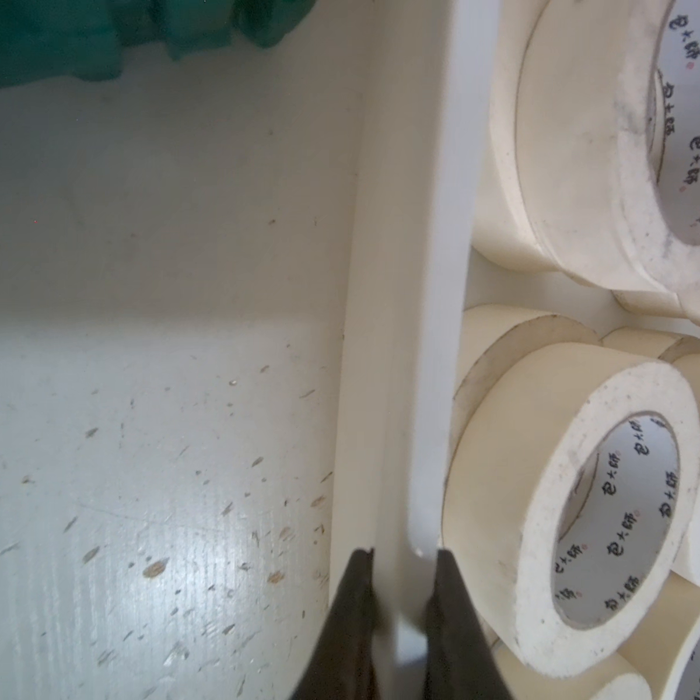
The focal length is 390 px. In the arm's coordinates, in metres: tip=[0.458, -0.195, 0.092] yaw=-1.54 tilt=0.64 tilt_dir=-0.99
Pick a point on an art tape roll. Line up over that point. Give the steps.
Art tape roll: at (573, 479)
Spot straight below the gripper: (303, 458)
Gap right in the picture: about 0.062 m
Gap up in the picture: about 0.006 m (as if seen from straight overhead; perspective puts the point's pixel below the landing spot)
Picture right, in the arm's axes = (cos(yaw), sin(yaw)) = (cos(-1.54), sin(-1.54)) = (0.031, -1.000)
Picture up, in the arm's axes = (-sin(yaw), cos(yaw)) = (1.000, 0.031)
Move = gap right * picture right + gap up * picture up = 0.062 * (0.031, -1.000) + 0.006 * (1.000, 0.031) = (0.008, -0.062) m
Target = tip + move = (0.458, -0.195) + (0.008, -0.062) = (0.466, -0.257) m
Distance to move = sqrt(0.008^2 + (-0.062)^2) = 0.063 m
Already lined up (within 0.02 m)? 0.063 >= 0.02, so no
